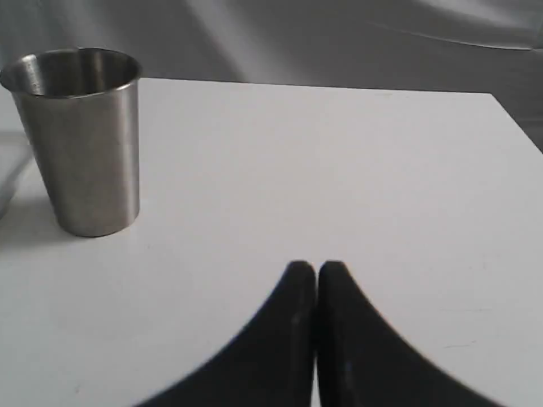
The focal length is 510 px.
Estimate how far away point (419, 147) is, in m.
0.56
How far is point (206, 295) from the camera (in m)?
0.35
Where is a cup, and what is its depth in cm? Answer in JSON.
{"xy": [80, 141], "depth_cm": 33.0}
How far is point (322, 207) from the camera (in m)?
0.45
